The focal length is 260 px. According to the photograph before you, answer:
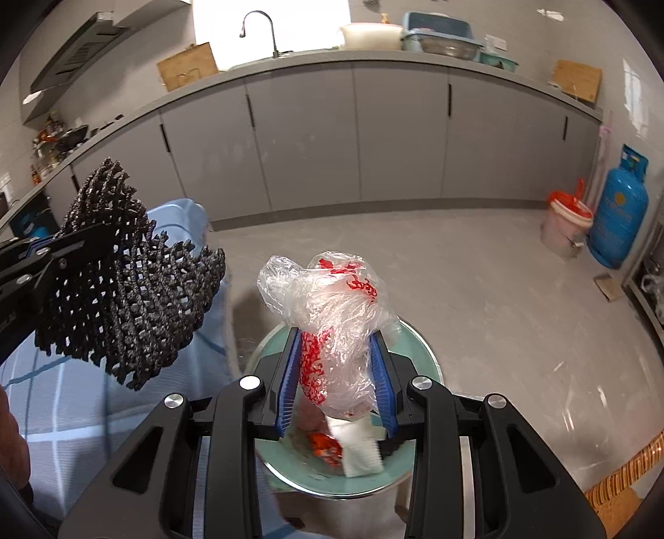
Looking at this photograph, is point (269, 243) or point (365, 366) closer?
point (365, 366)

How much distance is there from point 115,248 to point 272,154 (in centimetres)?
101.3

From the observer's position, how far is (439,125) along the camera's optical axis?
0.897 meters

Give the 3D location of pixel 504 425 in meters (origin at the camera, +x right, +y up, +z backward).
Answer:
(0.048, -0.042, -0.050)

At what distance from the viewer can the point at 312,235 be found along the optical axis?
1.133 metres

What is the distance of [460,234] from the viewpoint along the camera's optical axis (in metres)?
1.051

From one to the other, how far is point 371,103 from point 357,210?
511 mm

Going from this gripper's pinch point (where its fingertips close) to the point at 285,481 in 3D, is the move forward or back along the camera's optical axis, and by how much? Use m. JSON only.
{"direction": "forward", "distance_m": 0.050}

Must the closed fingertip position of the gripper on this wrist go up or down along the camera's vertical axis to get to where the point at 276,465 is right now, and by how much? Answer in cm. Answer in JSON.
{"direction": "down", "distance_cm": 15.3}

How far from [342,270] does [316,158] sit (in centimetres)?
100.3

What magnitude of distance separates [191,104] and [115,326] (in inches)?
43.86

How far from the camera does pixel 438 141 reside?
3.098 feet

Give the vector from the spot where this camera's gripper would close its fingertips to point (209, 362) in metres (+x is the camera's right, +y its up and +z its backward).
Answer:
(-0.120, -0.050, -0.089)

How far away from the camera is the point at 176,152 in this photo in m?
0.912

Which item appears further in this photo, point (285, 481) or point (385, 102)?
point (385, 102)

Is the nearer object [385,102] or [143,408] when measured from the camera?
[143,408]

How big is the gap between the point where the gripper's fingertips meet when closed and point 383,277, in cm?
80.1

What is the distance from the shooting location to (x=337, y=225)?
116.7 cm

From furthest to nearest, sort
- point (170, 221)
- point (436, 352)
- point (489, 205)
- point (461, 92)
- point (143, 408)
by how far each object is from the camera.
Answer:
1. point (489, 205)
2. point (461, 92)
3. point (436, 352)
4. point (170, 221)
5. point (143, 408)

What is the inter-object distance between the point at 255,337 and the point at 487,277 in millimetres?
859

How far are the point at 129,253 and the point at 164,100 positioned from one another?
113.5 centimetres

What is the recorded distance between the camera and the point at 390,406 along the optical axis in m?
0.069

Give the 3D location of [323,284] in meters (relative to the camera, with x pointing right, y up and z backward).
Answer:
(-0.004, -0.006, -0.125)

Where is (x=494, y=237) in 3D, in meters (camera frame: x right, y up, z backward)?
(0.756, 0.166, -1.016)

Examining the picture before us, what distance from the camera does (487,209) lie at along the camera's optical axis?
1184 millimetres

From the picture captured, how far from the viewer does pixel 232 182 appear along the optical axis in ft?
3.461

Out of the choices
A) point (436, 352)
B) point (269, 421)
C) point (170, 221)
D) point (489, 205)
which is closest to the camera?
point (269, 421)
